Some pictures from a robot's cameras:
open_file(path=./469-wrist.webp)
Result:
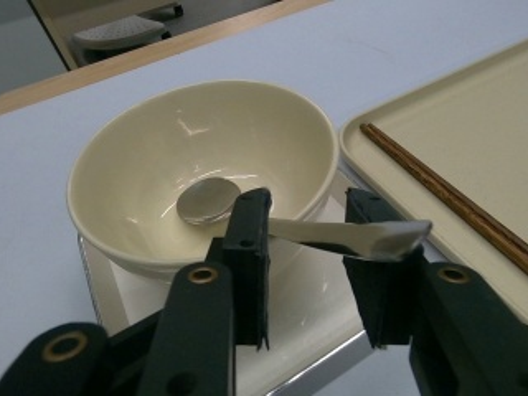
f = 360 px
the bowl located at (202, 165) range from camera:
22 cm
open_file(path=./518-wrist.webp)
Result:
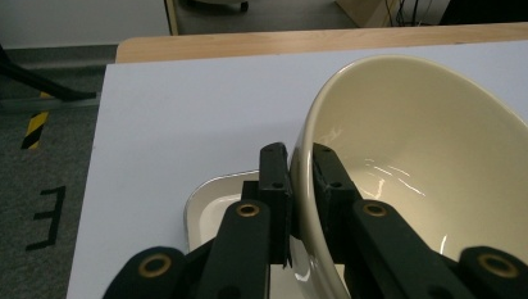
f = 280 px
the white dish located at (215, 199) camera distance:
21 cm
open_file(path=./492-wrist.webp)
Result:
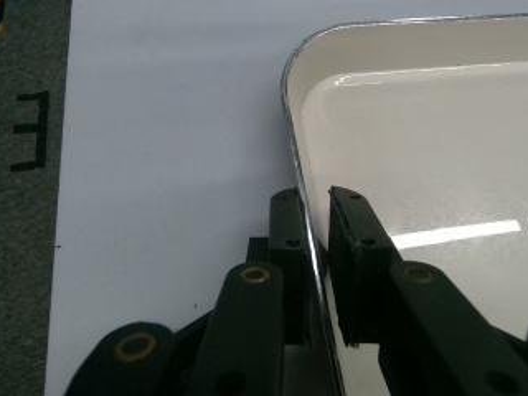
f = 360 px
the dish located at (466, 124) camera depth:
13 cm
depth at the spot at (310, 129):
13 cm
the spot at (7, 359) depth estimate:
68 cm
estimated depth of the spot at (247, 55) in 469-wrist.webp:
36 cm
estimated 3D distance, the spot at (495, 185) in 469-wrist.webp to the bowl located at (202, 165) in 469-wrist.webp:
18 cm
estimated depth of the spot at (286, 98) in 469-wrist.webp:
19 cm
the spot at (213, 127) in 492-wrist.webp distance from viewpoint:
13 cm
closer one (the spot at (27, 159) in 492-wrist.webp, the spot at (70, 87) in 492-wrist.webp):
the spot at (70, 87) in 492-wrist.webp
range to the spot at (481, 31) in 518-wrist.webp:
51 cm
